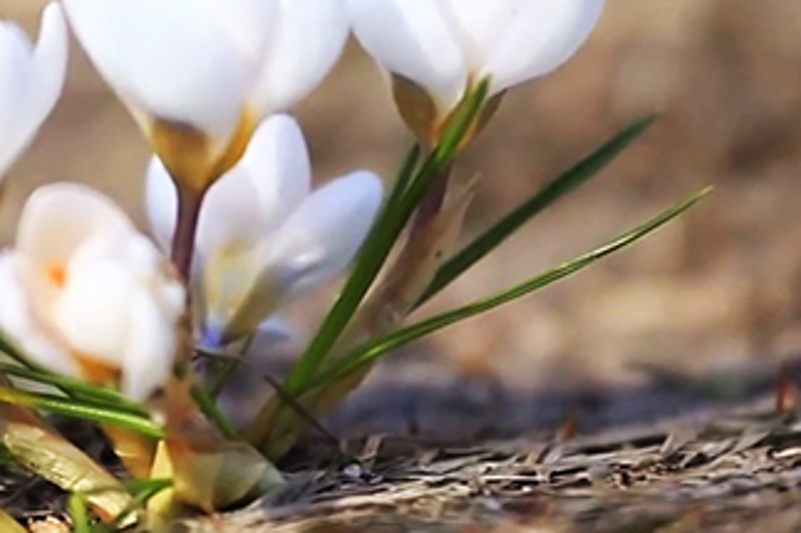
Work out how far the white crocus flower seen at (199, 23) is from the camera's viewpoint. Answer in inches. Leave out the unit.

13.2

